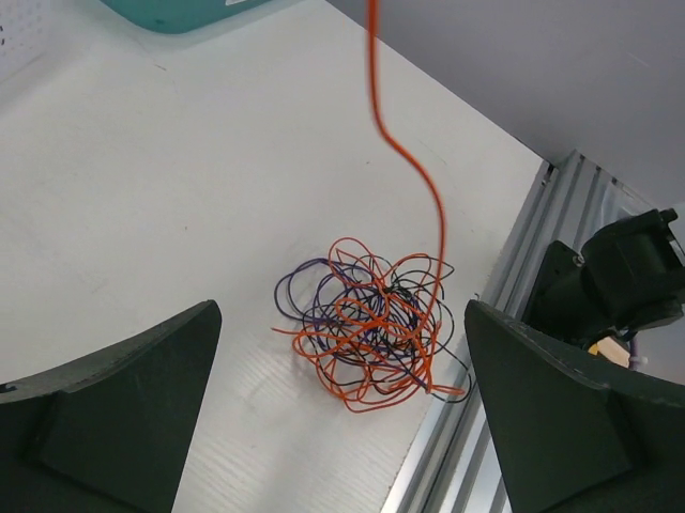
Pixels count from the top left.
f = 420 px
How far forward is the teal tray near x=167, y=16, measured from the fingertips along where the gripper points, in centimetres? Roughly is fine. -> 40 cm.
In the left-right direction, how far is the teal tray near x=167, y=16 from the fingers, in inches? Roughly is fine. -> Left 7 in.
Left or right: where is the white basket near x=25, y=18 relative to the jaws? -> Left.
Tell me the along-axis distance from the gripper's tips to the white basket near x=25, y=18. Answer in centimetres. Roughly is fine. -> 29 cm.
